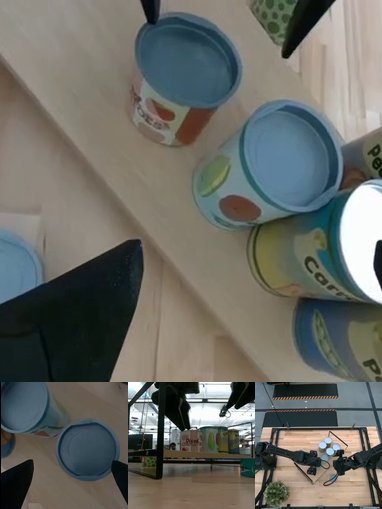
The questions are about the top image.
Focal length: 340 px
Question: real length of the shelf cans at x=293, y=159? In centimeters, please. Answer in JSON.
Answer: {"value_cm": 10.2}

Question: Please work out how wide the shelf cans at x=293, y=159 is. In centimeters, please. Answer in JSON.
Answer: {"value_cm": 5.8}

